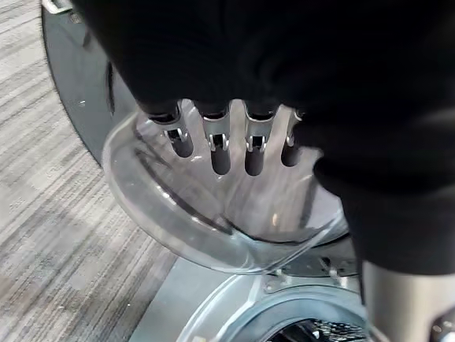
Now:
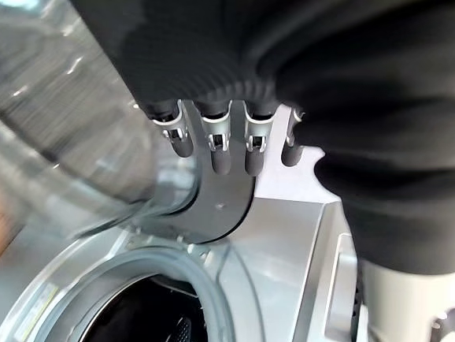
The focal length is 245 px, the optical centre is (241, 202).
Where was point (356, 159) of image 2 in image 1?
on the gripper
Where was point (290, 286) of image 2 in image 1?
out of view
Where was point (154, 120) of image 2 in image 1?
on the gripper
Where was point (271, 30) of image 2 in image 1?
on the gripper
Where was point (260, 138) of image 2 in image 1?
on the gripper
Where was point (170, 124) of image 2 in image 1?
on the gripper
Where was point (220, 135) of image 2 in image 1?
on the gripper
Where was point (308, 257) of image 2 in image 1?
out of view
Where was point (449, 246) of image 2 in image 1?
on the gripper
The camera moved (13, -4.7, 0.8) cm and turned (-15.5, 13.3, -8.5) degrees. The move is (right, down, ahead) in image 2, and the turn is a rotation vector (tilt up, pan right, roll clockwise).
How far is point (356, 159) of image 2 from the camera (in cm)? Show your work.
Same point in image 1: it moves with the camera, so can't triangulate
Depth by eye: about 6.0 cm
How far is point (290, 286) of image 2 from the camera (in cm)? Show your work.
Same point in image 1: out of view, so can't triangulate
Depth by eye: about 29.7 cm
